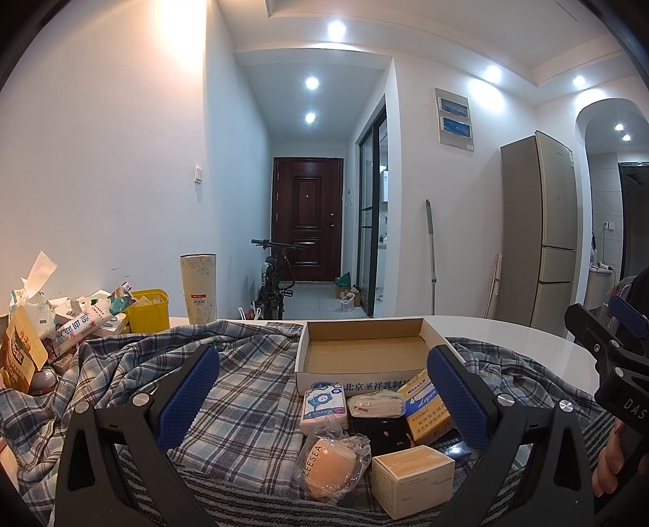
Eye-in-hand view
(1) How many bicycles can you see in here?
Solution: Just one
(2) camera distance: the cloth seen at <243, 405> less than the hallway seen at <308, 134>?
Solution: Yes.
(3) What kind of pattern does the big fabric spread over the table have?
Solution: A plaid check
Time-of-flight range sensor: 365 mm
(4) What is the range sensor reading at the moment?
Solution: 365 mm
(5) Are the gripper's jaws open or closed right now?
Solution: The gripper is open.
